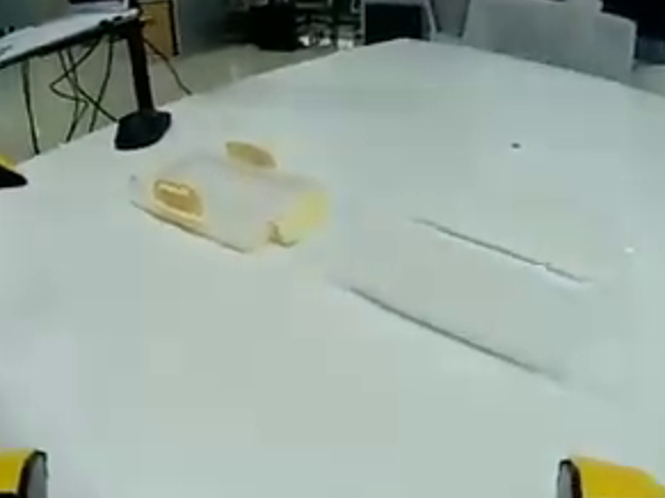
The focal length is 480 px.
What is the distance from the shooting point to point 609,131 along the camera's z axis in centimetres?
61.1

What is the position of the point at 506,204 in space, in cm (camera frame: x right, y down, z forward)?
(16.1, -4.0, 42.6)

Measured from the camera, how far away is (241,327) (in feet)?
0.97

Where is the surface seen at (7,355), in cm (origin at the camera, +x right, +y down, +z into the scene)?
(-21.2, 7.4, 26.1)

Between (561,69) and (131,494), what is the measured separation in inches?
44.32

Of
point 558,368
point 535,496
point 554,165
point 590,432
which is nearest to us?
point 535,496

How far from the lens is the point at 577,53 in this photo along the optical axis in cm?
97.5

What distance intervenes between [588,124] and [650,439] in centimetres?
55.2

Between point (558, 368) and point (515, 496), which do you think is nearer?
point (515, 496)

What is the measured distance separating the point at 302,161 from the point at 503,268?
0.826 ft

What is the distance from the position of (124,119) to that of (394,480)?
20.83 inches

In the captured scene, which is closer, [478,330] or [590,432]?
[590,432]

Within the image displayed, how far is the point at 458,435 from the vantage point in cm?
22.7

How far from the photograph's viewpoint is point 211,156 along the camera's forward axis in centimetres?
50.8

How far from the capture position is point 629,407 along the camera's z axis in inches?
9.06

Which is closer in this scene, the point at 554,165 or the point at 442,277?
the point at 442,277

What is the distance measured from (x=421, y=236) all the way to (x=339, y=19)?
516.1cm

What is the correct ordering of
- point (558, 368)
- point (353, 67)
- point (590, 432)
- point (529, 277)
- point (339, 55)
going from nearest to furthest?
point (590, 432) < point (558, 368) < point (529, 277) < point (353, 67) < point (339, 55)

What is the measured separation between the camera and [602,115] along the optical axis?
0.68 meters

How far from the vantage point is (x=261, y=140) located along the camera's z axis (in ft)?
1.82

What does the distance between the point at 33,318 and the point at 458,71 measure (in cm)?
82.9

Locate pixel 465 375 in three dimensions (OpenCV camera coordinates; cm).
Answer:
(7.6, 7.2, 26.1)

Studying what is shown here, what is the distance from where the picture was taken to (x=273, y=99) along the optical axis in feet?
2.29
